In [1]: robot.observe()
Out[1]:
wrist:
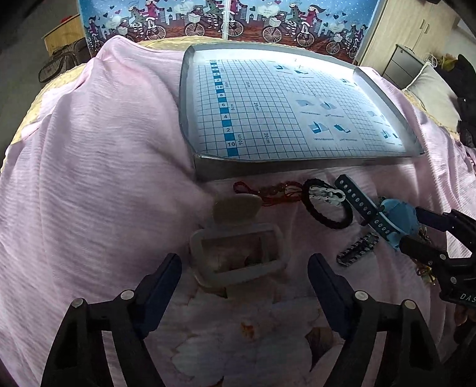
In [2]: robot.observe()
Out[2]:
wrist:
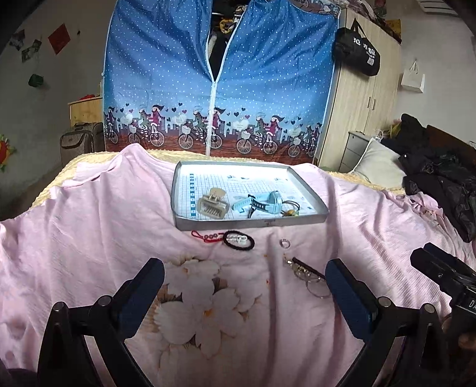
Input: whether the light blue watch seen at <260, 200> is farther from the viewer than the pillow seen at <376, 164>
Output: no
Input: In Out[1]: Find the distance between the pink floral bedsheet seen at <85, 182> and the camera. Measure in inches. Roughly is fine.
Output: 5
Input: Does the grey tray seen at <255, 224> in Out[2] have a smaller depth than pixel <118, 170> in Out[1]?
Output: no
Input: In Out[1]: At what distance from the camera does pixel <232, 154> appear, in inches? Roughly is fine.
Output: 7
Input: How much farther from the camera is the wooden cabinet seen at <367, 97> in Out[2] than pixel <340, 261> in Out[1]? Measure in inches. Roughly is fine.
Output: 39
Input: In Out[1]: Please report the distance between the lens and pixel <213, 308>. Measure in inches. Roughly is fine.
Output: 4
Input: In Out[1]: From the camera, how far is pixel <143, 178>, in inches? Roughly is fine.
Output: 6
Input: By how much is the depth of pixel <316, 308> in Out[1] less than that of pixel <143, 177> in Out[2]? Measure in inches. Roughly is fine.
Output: 14
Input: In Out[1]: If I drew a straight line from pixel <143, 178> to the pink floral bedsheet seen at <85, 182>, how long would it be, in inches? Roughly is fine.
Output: 2
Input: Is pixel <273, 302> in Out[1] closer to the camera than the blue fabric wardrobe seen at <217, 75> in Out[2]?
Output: yes
